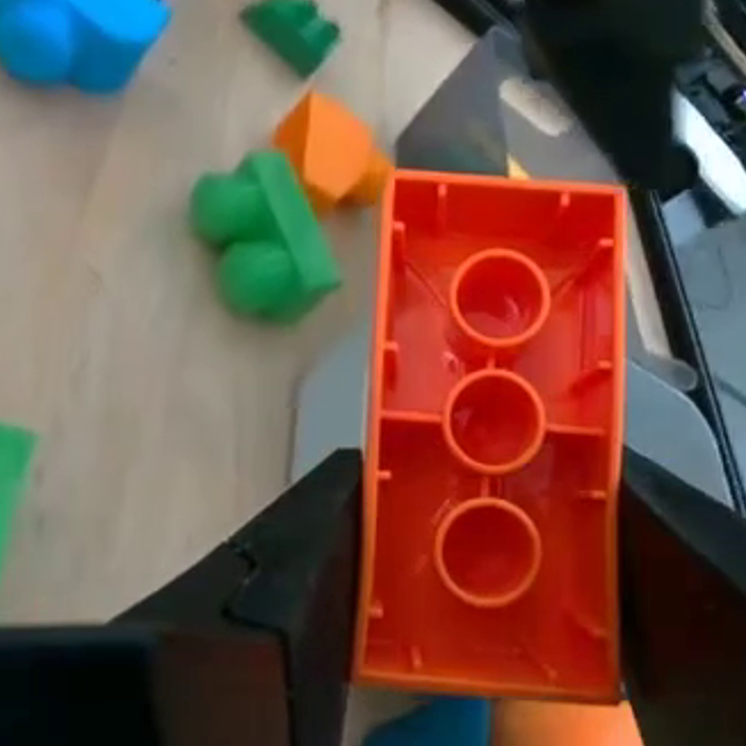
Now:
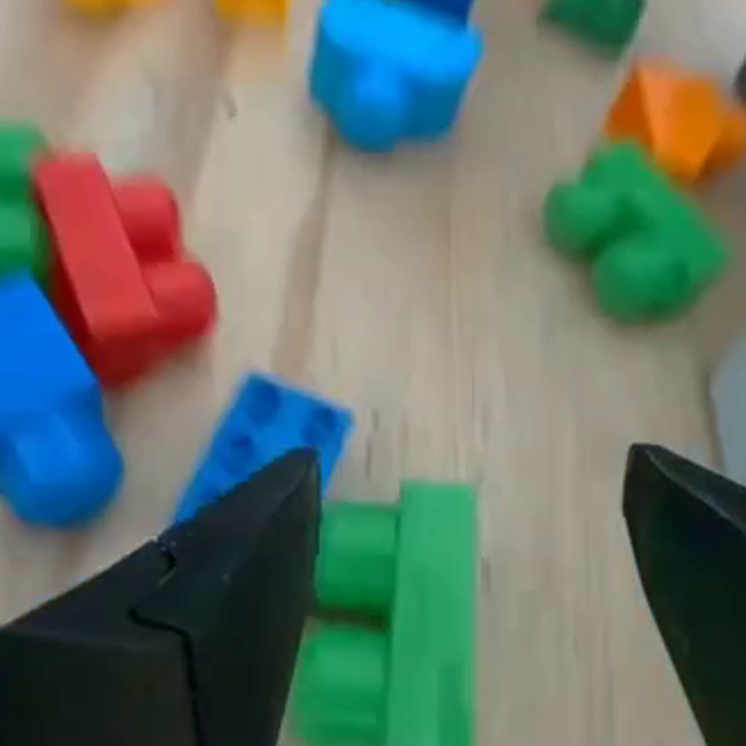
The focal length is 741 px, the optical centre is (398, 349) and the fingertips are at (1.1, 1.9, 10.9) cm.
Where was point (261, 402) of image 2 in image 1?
out of view
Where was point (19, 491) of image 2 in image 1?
out of view
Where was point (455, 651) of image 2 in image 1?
out of view
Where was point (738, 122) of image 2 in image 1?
[383, 172]
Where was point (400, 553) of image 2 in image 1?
out of view
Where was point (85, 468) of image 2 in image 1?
out of view
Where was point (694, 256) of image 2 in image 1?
[313, 273]
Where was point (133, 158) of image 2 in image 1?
out of view
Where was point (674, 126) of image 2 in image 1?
[324, 159]
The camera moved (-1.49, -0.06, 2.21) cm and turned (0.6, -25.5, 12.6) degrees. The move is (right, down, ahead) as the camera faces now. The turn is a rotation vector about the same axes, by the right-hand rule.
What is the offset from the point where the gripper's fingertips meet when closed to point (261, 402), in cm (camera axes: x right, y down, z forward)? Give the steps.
In image 1: out of view, so can't triangulate
Estimated depth ≈ 19.6 cm
Right of the camera = (x − centre x) × depth / focal length = (261 − 398) × 19.6 / 741 = -3.6 cm
Down from the camera = (y − centre y) × depth / focal length = (402 − 349) × 19.6 / 741 = 1.4 cm
From the fingertips = (right, down, depth) − fingertips = (-3.6, 1.4, 19.6) − (1.1, 1.9, 10.9) = (-4.7, -0.5, 8.7) cm
Between the fingers? no
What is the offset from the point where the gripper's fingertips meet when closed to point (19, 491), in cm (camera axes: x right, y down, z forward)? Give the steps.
In image 1: out of view, so can't triangulate
Estimated depth ≈ 16.8 cm
Right of the camera = (x − centre x) × depth / focal length = (19 − 398) × 16.8 / 741 = -8.6 cm
Down from the camera = (y − centre y) × depth / focal length = (491 − 349) × 16.8 / 741 = 3.2 cm
From the fingertips = (right, down, depth) − fingertips = (-8.6, 3.2, 16.8) − (1.1, 1.9, 10.9) = (-9.7, 1.3, 5.9) cm
Between the fingers? no
